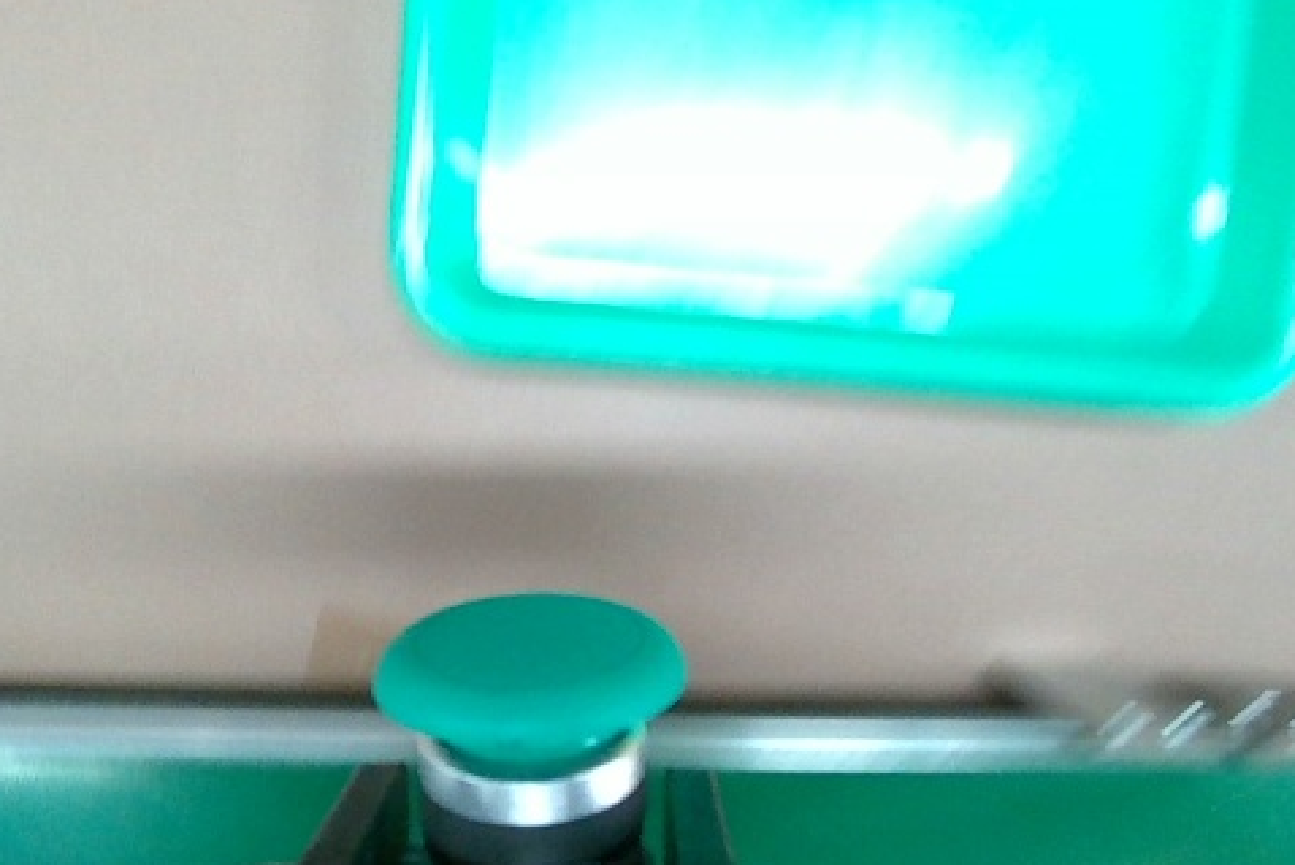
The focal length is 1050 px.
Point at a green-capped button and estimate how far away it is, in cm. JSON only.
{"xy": [526, 681], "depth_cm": 13.4}
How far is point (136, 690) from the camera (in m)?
0.32
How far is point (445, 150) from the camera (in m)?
0.29
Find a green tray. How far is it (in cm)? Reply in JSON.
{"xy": [960, 93], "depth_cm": 29.8}
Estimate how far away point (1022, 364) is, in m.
0.28
